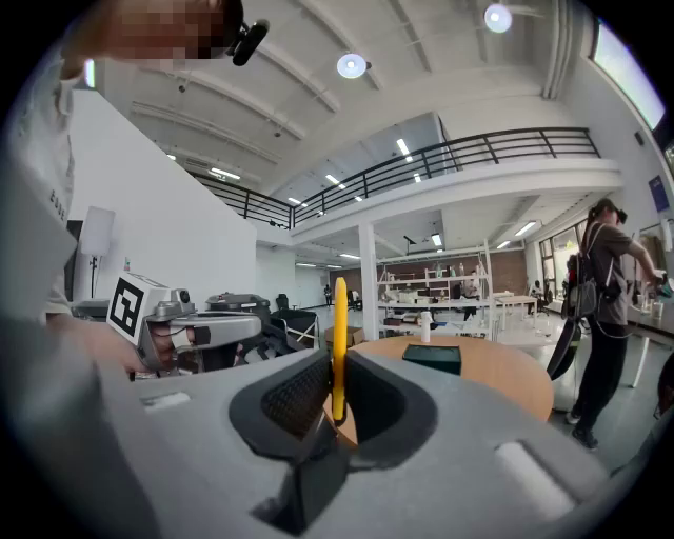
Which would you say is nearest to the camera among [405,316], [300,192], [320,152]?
[405,316]

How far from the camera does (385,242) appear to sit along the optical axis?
14.512ft

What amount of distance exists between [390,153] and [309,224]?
4.03 metres

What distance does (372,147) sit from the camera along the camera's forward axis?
4599 millimetres

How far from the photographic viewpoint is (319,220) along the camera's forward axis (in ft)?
11.95

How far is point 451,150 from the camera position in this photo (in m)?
2.37

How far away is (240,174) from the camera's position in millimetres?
5182

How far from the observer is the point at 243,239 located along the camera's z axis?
78.72 inches

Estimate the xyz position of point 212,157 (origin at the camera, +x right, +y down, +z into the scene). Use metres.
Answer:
(-4.636, -4.105, 4.190)

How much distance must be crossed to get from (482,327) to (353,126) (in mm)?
5373

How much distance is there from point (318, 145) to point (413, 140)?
119.62 inches

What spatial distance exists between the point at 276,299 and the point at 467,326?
5081mm

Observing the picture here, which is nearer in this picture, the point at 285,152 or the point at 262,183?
the point at 285,152

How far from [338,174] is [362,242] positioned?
450.4 cm

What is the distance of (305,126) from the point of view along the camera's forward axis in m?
4.15

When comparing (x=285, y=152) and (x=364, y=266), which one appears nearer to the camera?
(x=364, y=266)

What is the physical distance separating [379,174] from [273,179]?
4349mm

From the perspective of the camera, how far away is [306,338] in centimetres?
173.1

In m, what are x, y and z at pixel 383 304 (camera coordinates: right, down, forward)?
(0.840, 0.664, 2.868)

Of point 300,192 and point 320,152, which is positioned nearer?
point 320,152

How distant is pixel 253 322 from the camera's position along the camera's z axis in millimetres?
183

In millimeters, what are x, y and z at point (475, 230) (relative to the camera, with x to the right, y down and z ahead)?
(3889, -1117, 3647)

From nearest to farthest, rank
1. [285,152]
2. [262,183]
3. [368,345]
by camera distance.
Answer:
[368,345] < [285,152] < [262,183]
